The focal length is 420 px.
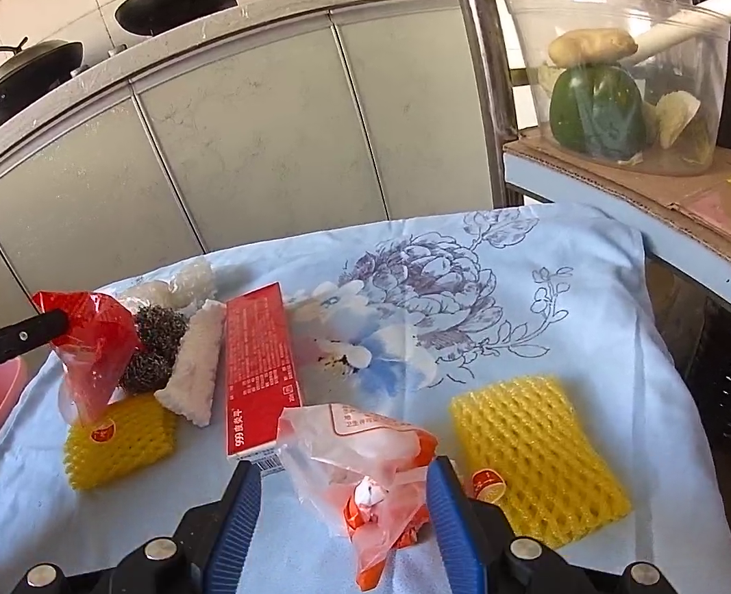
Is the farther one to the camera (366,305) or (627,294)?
(366,305)

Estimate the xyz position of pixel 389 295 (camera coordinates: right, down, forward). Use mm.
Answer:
(16, -1, 289)

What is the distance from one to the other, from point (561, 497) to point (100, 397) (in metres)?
0.256

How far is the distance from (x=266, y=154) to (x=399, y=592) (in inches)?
30.90

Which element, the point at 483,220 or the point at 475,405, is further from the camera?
the point at 483,220

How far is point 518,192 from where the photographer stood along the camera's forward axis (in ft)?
1.470

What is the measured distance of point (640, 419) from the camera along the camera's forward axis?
0.515 ft

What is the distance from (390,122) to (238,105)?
313 mm

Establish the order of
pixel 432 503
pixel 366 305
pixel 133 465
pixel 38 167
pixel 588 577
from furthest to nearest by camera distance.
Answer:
pixel 38 167, pixel 366 305, pixel 133 465, pixel 432 503, pixel 588 577

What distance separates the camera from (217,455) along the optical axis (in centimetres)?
20.7

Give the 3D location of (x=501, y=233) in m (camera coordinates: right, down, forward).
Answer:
(0.096, -0.047, 0.287)

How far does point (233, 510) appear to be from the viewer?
0.086 m

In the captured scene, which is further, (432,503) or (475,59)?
(475,59)

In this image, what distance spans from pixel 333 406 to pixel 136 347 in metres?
0.149

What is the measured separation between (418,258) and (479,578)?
0.250 metres

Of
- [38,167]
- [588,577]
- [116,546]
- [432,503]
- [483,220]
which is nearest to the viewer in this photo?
[588,577]

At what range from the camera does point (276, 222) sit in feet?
2.790

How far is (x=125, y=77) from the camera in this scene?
60.0cm

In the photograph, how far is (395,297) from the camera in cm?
28.6

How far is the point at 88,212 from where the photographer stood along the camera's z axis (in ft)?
2.232

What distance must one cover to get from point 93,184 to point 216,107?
273 mm

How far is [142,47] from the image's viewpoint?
579 millimetres

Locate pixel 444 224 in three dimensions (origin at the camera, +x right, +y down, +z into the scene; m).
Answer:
(0.061, -0.057, 0.322)
